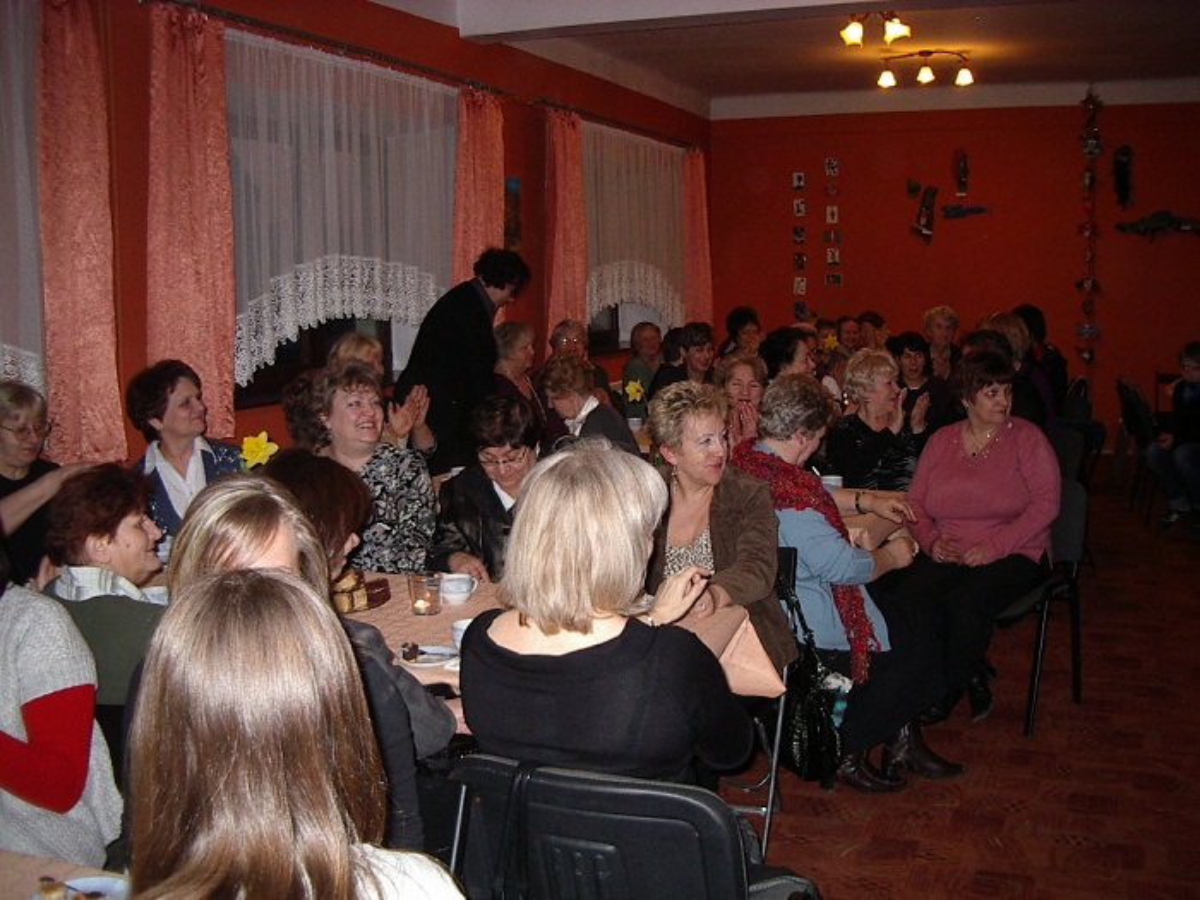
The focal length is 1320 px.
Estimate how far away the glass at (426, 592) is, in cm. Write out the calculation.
Opposite edges: (424, 573), (424, 616)
True size ≈ 10.1 cm
Size in pixels = 616 - 573 = 43 px
Distance = focal length * true size / size in pixels = 1320 * 10.1 / 43 = 310.0 cm
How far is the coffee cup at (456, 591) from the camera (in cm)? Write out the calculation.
Opposite edges: (439, 585), (477, 585)
True size ≈ 9.2 cm
Size in pixels = 477 - 439 = 38 px
Distance = focal length * true size / size in pixels = 1320 * 9.2 / 38 = 319.6 cm
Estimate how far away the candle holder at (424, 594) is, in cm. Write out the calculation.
Opposite edges: (424, 573), (424, 616)
True size ≈ 10.1 cm
Size in pixels = 616 - 573 = 43 px
Distance = focal length * true size / size in pixels = 1320 * 10.1 / 43 = 310.0 cm
